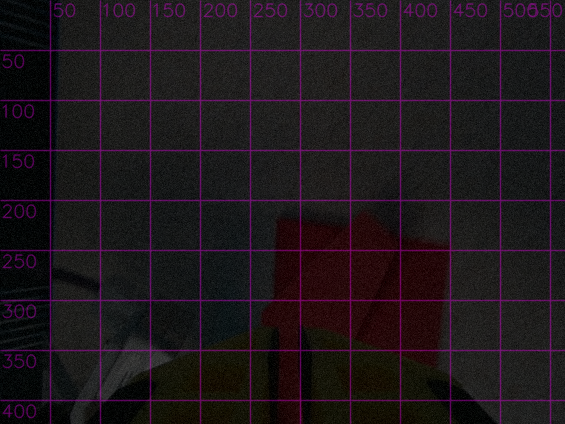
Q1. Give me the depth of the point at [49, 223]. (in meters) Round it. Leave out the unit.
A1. 0.63

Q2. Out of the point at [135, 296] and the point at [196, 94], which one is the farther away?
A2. point at [196, 94]

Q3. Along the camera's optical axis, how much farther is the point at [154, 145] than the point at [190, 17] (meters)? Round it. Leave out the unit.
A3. 0.05

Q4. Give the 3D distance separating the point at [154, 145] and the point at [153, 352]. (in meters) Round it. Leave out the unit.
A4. 0.21

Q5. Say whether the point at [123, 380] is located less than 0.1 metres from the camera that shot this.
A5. no

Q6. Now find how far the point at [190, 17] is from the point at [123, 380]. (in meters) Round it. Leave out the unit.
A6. 0.25

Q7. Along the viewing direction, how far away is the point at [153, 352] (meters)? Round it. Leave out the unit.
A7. 0.15

